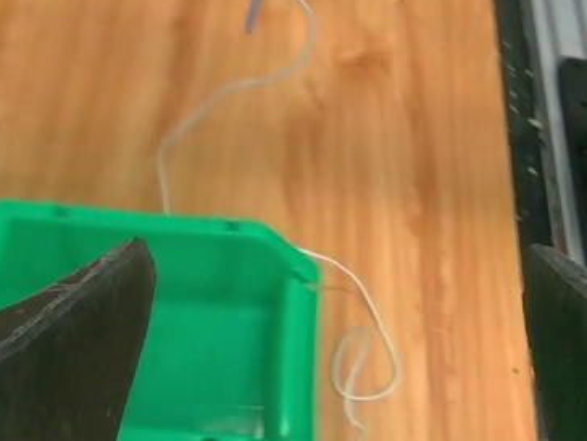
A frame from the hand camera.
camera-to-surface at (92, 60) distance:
20.0 inches.
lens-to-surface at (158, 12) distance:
21.1 inches.
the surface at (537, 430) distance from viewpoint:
17.0 inches.
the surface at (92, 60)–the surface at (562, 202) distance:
14.1 inches.
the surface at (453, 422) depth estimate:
16.8 inches.
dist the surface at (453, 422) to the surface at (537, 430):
2.2 inches.
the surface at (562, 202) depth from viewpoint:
19.9 inches.
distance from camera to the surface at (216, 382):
16.5 inches.
